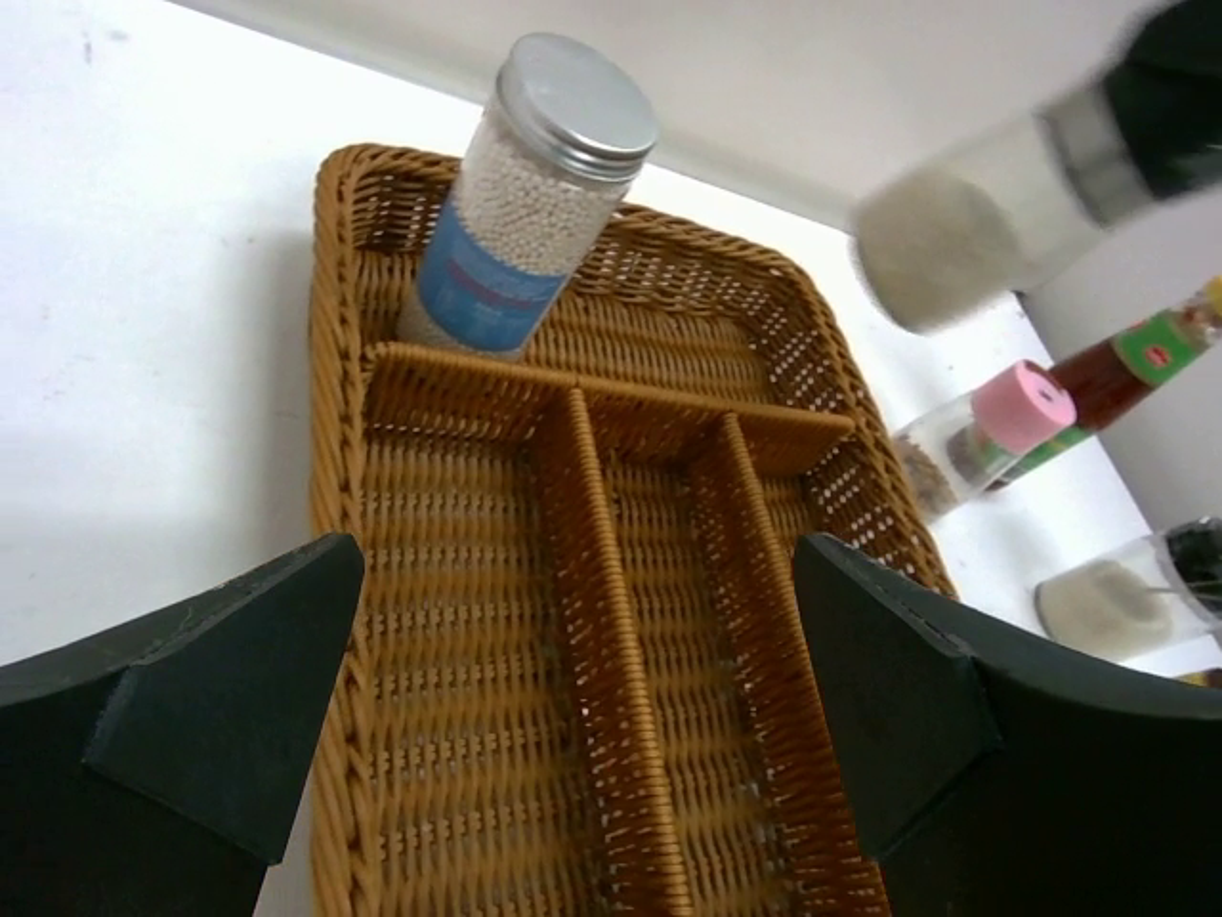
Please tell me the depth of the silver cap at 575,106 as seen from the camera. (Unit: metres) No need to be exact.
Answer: 0.25 m or so.
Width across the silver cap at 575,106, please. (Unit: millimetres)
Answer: Something like 55 mm.
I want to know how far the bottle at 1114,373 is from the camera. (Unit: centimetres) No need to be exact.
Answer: Looks like 46 cm.
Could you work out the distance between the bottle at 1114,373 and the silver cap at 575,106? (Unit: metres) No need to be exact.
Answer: The distance is about 0.40 m.
